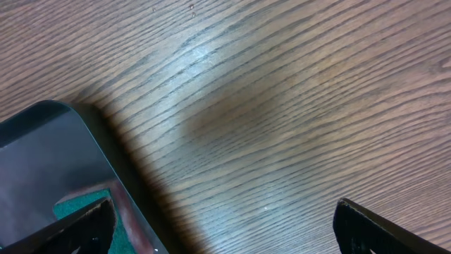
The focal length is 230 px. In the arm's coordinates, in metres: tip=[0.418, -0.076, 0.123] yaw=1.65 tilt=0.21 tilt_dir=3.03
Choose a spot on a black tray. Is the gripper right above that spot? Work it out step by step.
Black tray: at (61, 154)
Going straight down, the gripper lands at: (218, 133)
Error right in the image ≈ -0.151 m
Error up in the image ≈ -0.020 m
Image right, in the arm's axes = (cos(yaw), sin(yaw)) = (cos(1.65), sin(1.65)) = (-0.079, 0.997)
Image up, in the arm's axes = (-sin(yaw), cos(yaw)) = (-0.997, -0.079)
Move = error right × image right + error up × image up = -0.151 × (-0.079, 0.997) + (-0.020) × (-0.997, -0.079) = (0.032, -0.149) m
Goal = tip + move = (0.418, -0.076) + (0.032, -0.149) = (0.450, -0.225) m
Distance to move = √(0.032² + (-0.149)²) = 0.152 m
Lined up (within 0.02 m)? 0.152 ≥ 0.02, so no
